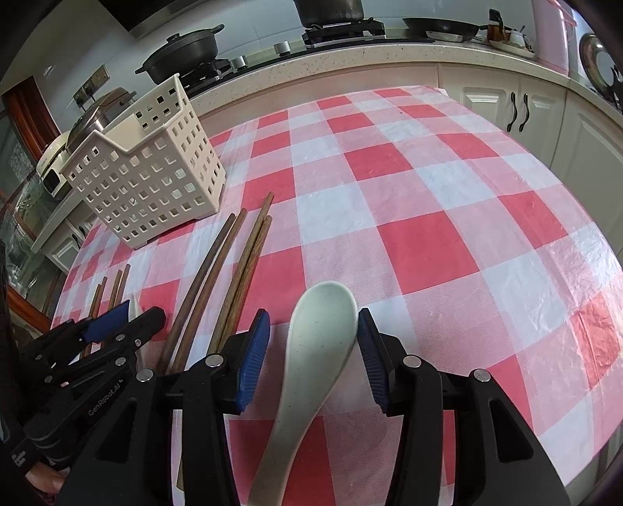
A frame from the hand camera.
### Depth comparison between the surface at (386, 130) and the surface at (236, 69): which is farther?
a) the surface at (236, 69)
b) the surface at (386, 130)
a) the surface at (236, 69)

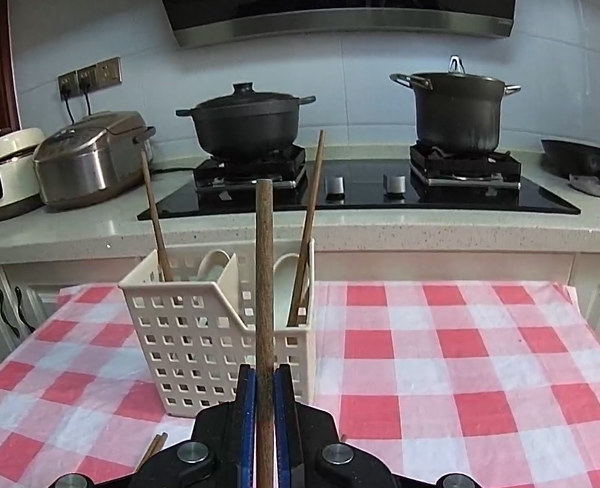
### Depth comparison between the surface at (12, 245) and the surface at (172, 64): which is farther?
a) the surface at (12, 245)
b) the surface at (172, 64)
b) the surface at (172, 64)

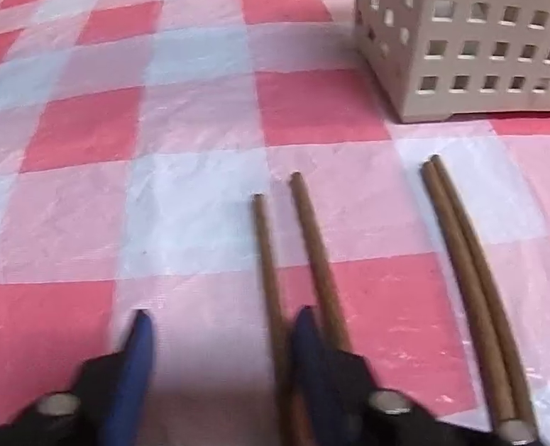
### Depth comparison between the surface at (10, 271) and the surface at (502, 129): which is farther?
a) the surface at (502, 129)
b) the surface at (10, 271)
a) the surface at (502, 129)

